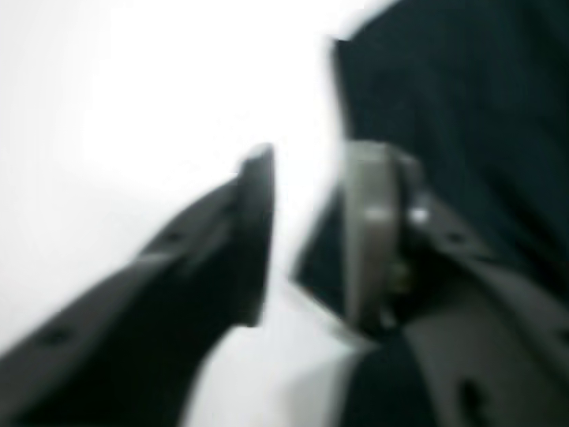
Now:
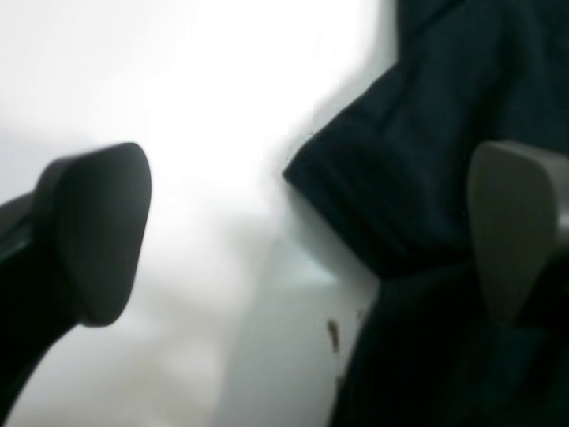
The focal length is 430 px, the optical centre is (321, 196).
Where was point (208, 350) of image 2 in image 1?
[259, 423]
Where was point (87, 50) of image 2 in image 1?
[145, 222]
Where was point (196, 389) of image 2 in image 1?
out of view
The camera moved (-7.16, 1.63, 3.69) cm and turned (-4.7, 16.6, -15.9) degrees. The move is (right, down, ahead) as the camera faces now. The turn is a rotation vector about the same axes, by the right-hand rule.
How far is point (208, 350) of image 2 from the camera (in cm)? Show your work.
Same point in image 1: (259, 423)
Lens distortion: small
With the camera's turn undone = (259, 423) rotated by (4.7, -16.6, 15.9) degrees = (67, 357)
Disparity in x = 67 - 208 = -141 px
Pixels from centre = 67 - 321 = -254 px
Depth = (focal length · move right - pixels from centre · move ahead) / disparity = (430 · (-7.16) - (-254) · 3.69) / (-141) = (-3078.8 - (-937.26)) / (-141) = -2141.54 / (-141) = 15.2 cm
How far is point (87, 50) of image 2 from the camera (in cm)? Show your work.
Same point in image 1: (145, 222)
Lens distortion: small
With the camera's turn undone = (145, 222) rotated by (4.7, -16.6, 15.9) degrees = (-20, 110)
Disparity in x = -20 - 87 = -107 px
Pixels from centre = -20 - 321 = -341 px
Depth = (focal length · move right - pixels from centre · move ahead) / disparity = (430 · (-7.16) - (-341) · 3.69) / (-107) = (-3078.8 - (-1258.29)) / (-107) = -1820.51 / (-107) = 17.0 cm
